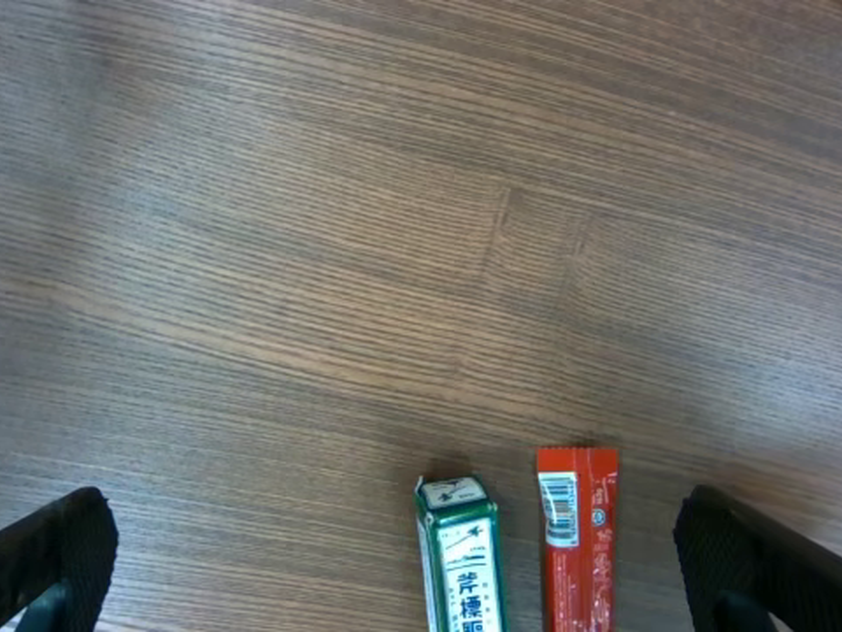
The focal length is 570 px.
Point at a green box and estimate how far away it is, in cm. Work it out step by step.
Pixel: (458, 511)
Edge pixels: (423, 558), (498, 552)
Span in pixels = sqrt((498 - 423)^2 + (558 - 552)^2) = 75 px
Physical span ≈ 3.0 cm
Depth = focal length * physical span / span in pixels = 570 * 3.0 / 75 = 22.8 cm
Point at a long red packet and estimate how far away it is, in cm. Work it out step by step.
Pixel: (576, 467)
Edge pixels: (546, 539), (613, 539)
Span in pixels = 613 - 546 = 67 px
Physical span ≈ 3.0 cm
Depth = focal length * physical span / span in pixels = 570 * 3.0 / 67 = 25.5 cm
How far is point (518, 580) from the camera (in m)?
0.26
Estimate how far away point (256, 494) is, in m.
0.24
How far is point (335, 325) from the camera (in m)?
0.24
